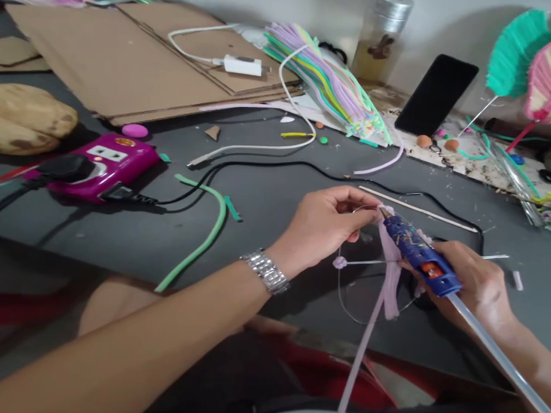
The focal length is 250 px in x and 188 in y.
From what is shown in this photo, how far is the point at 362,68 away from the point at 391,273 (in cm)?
50.0

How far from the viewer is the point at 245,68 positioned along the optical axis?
0.419 meters

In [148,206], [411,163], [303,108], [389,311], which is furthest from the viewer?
[303,108]

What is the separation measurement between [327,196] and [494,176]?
0.343m

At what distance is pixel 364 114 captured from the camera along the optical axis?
35.2cm

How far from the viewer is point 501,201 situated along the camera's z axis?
327 mm

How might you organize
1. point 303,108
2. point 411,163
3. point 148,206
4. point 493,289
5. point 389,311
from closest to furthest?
point 493,289, point 389,311, point 148,206, point 411,163, point 303,108

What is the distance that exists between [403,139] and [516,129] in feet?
0.861

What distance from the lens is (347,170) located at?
1.168 feet

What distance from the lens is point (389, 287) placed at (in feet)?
0.823

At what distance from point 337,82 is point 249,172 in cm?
23.6

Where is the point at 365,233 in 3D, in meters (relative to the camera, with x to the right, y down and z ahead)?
(0.116, 0.047, 0.302)

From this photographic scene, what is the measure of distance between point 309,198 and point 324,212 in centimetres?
2.9

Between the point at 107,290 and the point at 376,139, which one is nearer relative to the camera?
the point at 107,290

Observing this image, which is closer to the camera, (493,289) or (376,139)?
(493,289)

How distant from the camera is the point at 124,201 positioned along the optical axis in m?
0.325

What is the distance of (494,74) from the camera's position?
0.305 meters

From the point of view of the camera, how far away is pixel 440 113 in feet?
1.182

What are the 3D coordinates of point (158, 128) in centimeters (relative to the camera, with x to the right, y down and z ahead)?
(-15.0, -14.4, 39.9)

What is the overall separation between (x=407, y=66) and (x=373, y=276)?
0.533 m

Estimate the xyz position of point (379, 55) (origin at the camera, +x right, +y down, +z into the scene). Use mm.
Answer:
(191, -381, 413)

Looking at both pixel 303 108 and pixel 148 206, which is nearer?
pixel 148 206

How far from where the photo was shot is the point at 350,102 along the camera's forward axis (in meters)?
0.357
